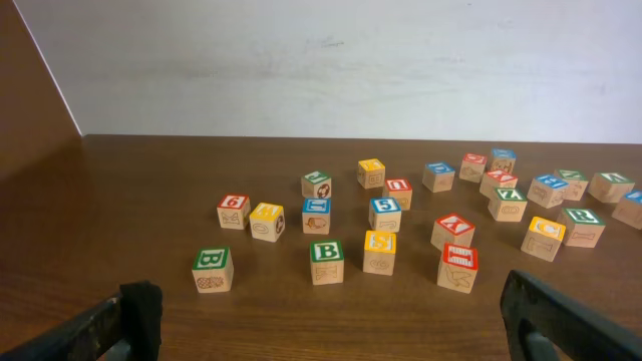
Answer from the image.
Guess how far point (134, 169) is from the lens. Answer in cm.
53.2 cm, roughly.

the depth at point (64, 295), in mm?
Around 311 mm.

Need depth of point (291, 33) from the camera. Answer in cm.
Point (291, 33) sits about 54.3 cm away.

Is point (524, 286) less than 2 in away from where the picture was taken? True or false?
False.

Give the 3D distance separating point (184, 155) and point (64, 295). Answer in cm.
My estimate is 30.5 cm.

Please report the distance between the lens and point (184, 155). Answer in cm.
57.4 cm from the camera.

